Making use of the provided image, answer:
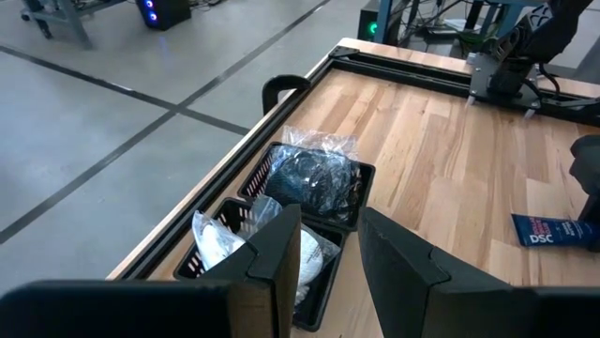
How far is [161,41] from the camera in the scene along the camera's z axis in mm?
3174

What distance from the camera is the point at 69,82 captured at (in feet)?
8.38

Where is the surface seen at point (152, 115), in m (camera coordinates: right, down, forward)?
(-1.086, -0.403, 2.194)

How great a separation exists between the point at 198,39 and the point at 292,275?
3.61m

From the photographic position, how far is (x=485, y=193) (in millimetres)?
457

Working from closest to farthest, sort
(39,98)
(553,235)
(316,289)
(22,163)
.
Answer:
1. (316,289)
2. (553,235)
3. (22,163)
4. (39,98)

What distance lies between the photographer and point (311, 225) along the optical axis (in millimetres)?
351

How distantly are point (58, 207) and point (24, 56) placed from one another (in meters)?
2.37

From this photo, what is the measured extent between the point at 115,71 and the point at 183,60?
59.2 centimetres

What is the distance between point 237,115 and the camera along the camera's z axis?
2177 millimetres

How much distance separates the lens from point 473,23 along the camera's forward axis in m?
2.83

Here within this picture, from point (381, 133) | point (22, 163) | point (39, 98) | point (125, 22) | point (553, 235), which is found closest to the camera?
point (553, 235)

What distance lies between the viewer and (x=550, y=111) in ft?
1.95

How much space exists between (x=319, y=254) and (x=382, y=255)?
25.5cm

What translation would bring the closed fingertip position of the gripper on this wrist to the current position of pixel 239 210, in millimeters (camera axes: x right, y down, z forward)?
(-88, 30, 269)

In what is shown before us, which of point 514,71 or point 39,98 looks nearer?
point 514,71

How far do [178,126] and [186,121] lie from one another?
66mm

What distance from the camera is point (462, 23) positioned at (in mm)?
2976

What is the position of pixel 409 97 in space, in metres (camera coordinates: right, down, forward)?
(0.232, -0.160, 0.653)

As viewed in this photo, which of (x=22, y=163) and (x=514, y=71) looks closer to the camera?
(x=514, y=71)

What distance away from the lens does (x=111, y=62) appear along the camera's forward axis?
2.84m

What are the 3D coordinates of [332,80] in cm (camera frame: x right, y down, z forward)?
(7.1, -21.2, 70.5)

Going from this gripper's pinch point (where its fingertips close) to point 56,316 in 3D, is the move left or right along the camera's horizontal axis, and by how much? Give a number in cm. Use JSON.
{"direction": "left", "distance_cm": 3.8}

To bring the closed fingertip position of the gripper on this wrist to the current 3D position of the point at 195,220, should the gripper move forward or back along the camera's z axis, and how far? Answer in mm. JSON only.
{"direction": "forward", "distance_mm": 193}

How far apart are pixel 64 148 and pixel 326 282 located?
2.24 meters

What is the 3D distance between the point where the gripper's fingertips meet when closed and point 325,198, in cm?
29.5

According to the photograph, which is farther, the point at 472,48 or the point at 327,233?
the point at 472,48
